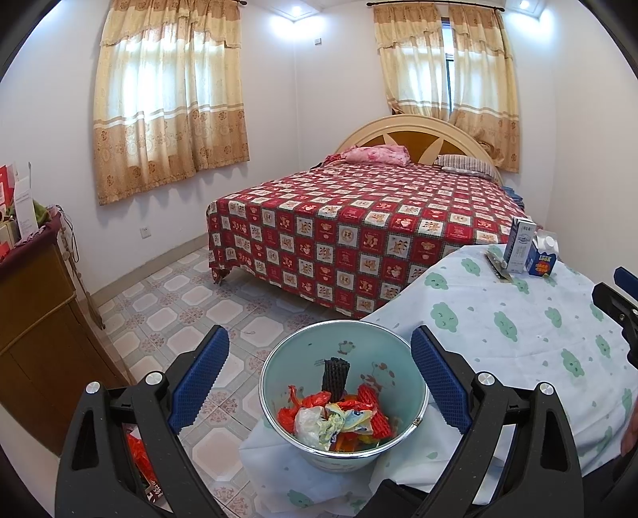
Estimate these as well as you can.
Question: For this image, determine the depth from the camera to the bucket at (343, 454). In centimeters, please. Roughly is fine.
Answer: 19 centimeters

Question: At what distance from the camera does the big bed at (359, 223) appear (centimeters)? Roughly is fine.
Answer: 86 centimeters

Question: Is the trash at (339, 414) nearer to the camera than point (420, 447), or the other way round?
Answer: Point (420, 447)

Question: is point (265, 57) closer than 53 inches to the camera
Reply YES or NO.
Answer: NO

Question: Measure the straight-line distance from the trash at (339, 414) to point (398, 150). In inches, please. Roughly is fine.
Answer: 99 inches

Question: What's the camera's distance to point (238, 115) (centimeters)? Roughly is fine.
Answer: 203 centimeters

